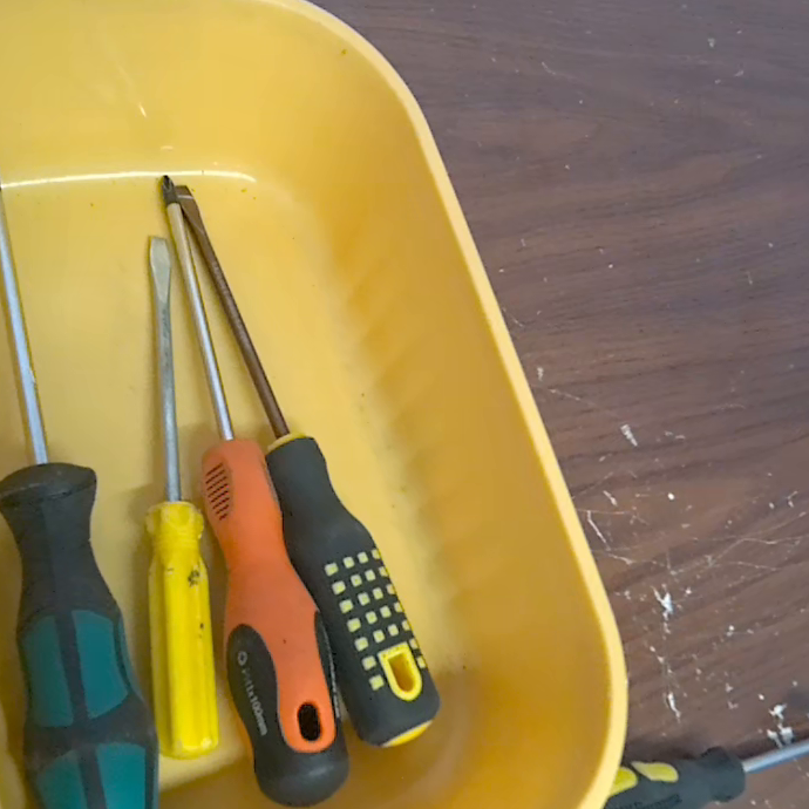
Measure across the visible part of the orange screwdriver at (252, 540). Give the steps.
Actual size ≈ 19.6 cm
Edges: (176, 187), (309, 804)
Apparent size = sqrt((309 - 176)^2 + (804 - 187)^2) = 631 px
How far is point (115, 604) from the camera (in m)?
0.212
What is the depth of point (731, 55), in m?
0.459
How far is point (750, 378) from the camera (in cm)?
37.9
